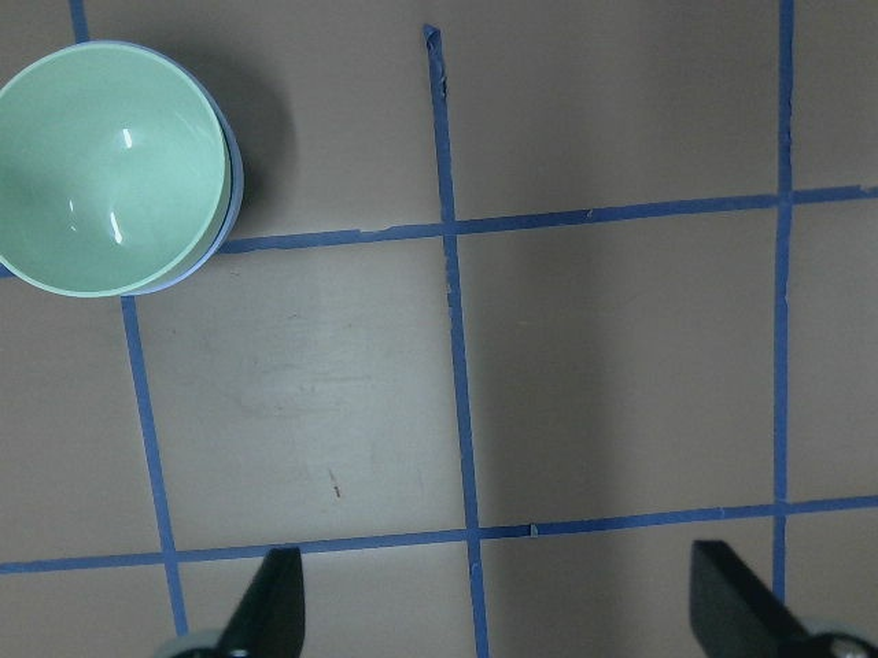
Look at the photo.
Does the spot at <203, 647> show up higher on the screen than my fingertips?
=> no
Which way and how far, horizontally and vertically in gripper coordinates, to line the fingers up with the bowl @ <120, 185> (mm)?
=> left 240 mm, up 126 mm
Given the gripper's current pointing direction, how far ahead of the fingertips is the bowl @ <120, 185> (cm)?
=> 29.8 cm
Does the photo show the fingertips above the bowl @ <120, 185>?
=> no
